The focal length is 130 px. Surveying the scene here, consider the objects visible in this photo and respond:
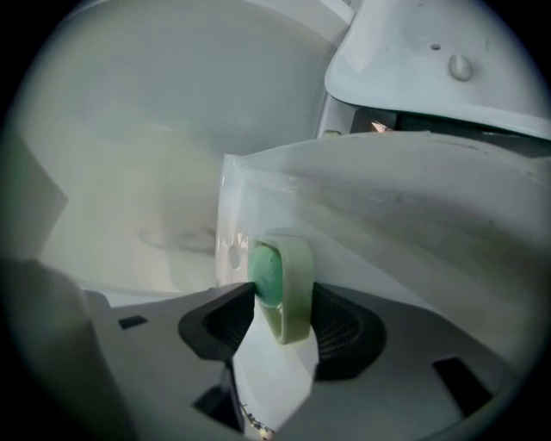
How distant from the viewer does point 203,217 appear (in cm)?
46.6

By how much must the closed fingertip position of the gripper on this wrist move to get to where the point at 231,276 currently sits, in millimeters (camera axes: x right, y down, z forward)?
(-139, 122, 261)

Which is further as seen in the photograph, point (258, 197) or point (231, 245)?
point (231, 245)

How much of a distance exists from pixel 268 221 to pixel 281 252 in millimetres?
93

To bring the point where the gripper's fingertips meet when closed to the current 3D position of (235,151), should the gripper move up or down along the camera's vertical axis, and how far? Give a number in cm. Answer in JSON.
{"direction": "up", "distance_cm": 29.6}

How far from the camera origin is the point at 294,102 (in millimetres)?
420

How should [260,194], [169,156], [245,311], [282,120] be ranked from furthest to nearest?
[282,120] → [169,156] → [260,194] → [245,311]

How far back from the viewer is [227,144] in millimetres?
400

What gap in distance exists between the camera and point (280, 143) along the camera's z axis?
473 millimetres

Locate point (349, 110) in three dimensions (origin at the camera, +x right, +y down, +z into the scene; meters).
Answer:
(0.304, -0.468, 0.421)

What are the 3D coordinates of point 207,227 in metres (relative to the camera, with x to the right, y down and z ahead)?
(-0.288, 0.035, 0.490)

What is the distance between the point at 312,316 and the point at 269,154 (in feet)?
0.609

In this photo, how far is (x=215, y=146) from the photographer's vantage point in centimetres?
38.6

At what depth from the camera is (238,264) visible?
13.05 inches

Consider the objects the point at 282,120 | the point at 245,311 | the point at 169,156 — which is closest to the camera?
the point at 245,311

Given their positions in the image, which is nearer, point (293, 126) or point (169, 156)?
point (169, 156)

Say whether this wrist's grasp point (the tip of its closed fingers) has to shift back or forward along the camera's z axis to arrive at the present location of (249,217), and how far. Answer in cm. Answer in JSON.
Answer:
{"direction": "forward", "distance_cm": 16.5}

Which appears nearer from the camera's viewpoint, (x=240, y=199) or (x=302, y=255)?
(x=302, y=255)

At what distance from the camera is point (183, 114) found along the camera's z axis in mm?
296

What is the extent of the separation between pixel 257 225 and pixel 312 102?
0.594m

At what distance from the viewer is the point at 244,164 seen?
28.2 centimetres

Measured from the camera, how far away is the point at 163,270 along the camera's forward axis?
46.1 centimetres

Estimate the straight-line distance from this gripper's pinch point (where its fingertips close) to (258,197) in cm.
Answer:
15.2

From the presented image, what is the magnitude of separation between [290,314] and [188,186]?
1.614 feet

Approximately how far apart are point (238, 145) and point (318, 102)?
41.6cm

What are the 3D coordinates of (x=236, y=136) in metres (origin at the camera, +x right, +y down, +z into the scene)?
(-0.149, -0.291, 0.400)

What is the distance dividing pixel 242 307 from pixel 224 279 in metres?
0.420
